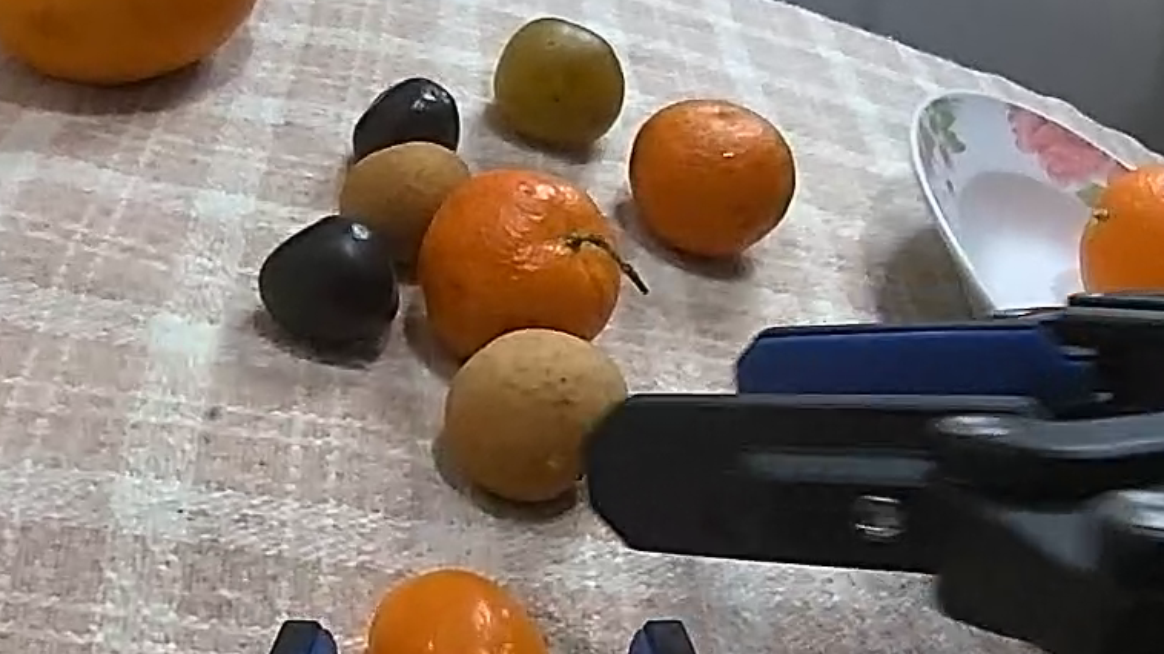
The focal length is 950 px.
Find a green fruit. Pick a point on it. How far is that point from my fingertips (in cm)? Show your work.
Where the fingertips would meet: at (482, 651), depth ~ 13.1 cm
Green fruit: at (558, 80), depth ~ 21.8 cm
Forward = object depth - fingertip depth = 21.8 - 13.1 = 8.7 cm
Right of the fingertips ~ 1.8 cm
Down from the fingertips ~ -11.3 cm
Total distance = sqrt(forward**2 + right**2 + down**2) = sqrt(8.7**2 + 1.8**2 + (-11.3)**2) = 14.4 cm
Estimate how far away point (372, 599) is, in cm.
13.9
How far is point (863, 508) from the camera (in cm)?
8.6
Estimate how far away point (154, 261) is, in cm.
17.3
